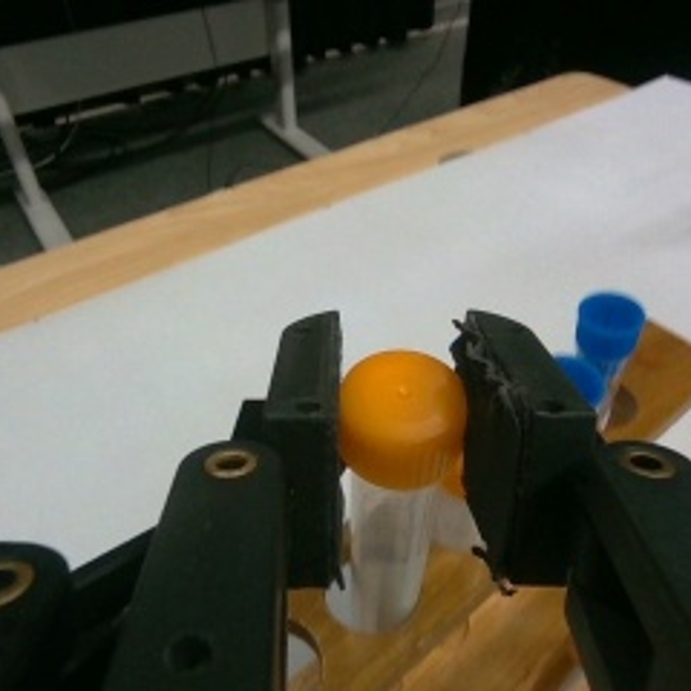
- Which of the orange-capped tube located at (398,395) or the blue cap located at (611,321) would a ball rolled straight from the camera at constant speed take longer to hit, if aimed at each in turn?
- The blue cap
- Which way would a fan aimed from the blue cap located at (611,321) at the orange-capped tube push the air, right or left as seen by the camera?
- Left
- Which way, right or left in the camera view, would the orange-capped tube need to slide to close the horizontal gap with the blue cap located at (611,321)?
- Right
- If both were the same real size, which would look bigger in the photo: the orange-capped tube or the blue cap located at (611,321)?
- The orange-capped tube
